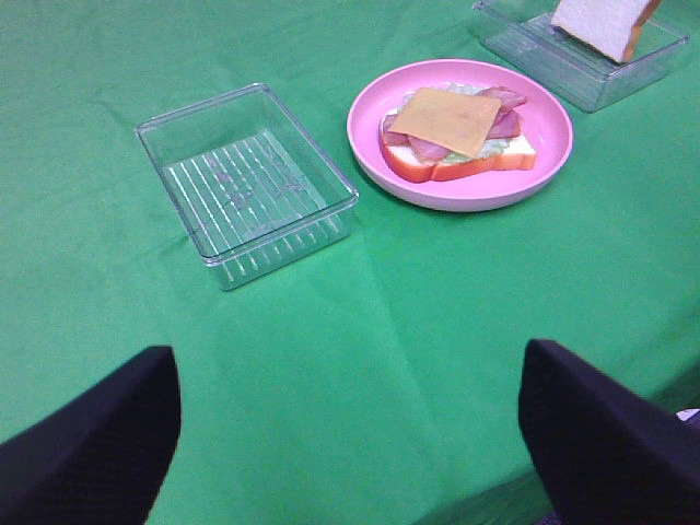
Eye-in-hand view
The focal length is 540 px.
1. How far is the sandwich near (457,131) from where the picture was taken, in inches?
19.9 in
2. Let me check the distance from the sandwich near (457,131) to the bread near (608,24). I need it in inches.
10.2 in
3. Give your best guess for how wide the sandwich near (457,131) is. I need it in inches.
5.2 in
